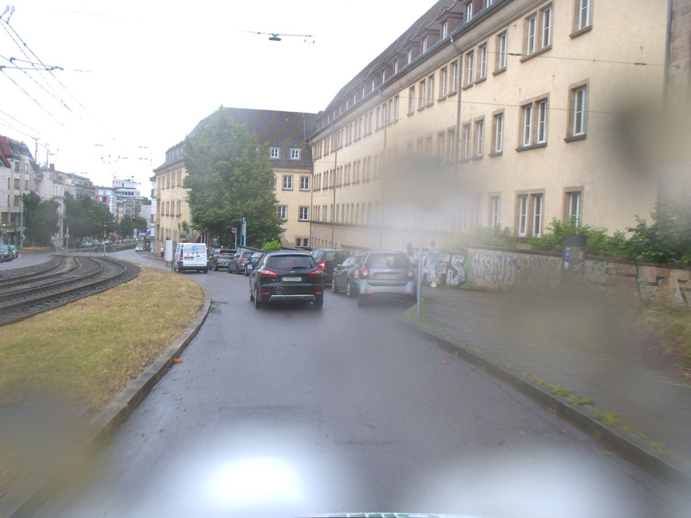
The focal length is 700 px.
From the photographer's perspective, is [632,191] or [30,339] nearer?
[30,339]

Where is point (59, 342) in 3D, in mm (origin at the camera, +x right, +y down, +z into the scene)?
(-3969, 1113, 9703)

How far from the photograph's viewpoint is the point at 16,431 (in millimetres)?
5283

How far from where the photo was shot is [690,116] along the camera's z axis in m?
20.7

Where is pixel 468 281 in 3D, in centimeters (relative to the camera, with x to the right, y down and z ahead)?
(462, 79, 2619)

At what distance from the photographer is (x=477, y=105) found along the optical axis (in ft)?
121

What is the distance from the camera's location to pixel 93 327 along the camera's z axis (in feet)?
38.8

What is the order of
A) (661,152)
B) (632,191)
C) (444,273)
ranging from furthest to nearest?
(444,273), (632,191), (661,152)

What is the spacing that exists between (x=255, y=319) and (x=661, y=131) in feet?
47.9

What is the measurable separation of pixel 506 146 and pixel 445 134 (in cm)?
887

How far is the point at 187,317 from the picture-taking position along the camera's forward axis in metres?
14.4

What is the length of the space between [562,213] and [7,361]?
929 inches

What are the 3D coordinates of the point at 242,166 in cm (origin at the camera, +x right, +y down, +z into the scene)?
(-973, -834, 6574)

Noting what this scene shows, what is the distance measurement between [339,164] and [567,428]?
6941 cm

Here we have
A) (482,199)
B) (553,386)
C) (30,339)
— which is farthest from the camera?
(482,199)

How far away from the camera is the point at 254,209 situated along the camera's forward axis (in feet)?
213

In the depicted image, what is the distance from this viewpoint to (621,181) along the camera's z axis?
78.6 ft

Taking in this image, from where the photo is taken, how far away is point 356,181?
66233mm

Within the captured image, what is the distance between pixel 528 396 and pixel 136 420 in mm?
3893

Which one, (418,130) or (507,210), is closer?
(507,210)

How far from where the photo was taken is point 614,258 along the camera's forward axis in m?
19.3

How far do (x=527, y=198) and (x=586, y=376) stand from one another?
2474 centimetres
